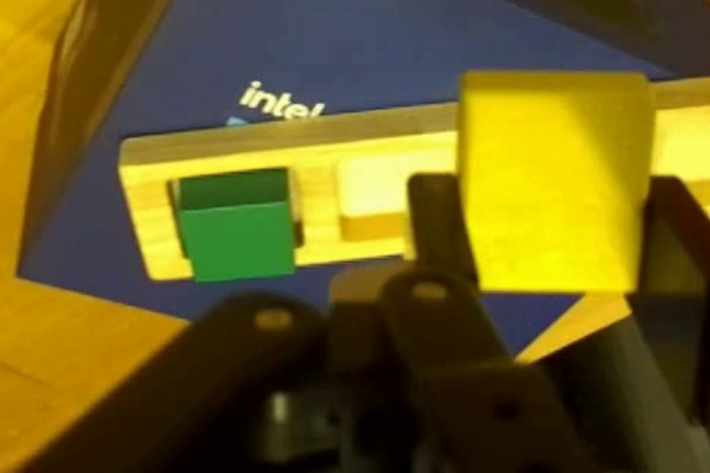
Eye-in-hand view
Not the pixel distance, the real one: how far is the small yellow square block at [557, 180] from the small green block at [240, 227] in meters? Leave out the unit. 0.167
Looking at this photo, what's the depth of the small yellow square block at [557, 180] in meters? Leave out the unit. 0.161
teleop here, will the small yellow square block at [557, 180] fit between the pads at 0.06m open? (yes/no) yes
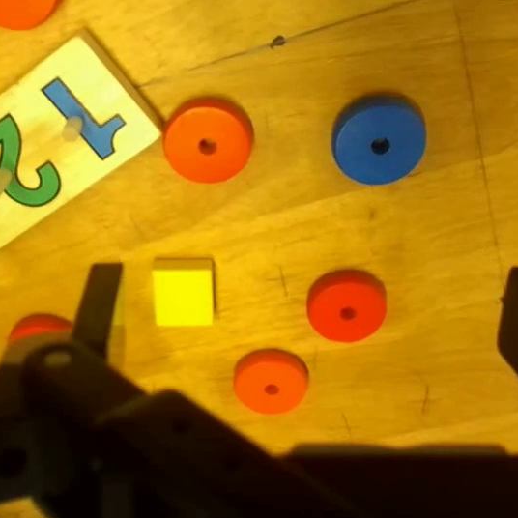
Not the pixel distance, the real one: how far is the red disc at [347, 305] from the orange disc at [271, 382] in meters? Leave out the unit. 0.060
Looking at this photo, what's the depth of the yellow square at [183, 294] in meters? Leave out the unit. 0.333
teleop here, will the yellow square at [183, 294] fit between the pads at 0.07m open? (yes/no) yes
